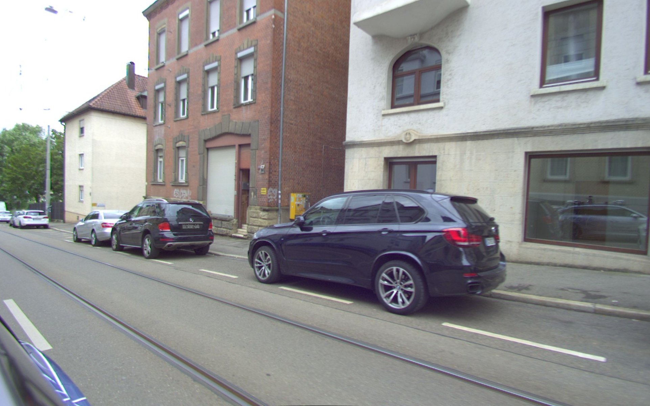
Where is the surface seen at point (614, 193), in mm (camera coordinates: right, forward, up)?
(8491, 10059, 278)

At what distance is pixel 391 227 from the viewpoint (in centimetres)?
483

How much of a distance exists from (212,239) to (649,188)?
496 inches

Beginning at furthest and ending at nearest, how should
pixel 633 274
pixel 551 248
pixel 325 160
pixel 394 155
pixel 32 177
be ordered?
pixel 32 177 → pixel 325 160 → pixel 394 155 → pixel 551 248 → pixel 633 274

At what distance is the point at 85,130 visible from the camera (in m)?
28.3

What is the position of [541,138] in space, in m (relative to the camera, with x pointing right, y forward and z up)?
(4.51, 7.12, 1.31)

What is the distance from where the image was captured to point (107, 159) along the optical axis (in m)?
27.9

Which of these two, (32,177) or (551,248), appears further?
(32,177)

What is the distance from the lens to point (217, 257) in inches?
424

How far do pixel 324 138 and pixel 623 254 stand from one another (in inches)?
433

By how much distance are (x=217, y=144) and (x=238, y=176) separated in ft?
6.79

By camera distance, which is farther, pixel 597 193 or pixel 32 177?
pixel 32 177

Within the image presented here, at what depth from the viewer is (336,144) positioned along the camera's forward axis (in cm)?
1575

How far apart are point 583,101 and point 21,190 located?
2626 inches

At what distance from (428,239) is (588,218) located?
956 centimetres

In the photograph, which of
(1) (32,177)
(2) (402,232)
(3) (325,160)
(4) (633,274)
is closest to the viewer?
(2) (402,232)

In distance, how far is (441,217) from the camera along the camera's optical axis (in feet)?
14.5

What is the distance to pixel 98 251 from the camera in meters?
11.9

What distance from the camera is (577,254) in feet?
22.0

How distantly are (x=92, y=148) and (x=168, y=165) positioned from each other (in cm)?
1385

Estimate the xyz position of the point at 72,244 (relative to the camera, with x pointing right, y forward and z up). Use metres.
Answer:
(-11.11, 14.72, -1.76)

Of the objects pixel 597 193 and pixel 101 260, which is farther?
pixel 597 193

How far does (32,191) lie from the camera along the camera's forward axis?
5063 centimetres
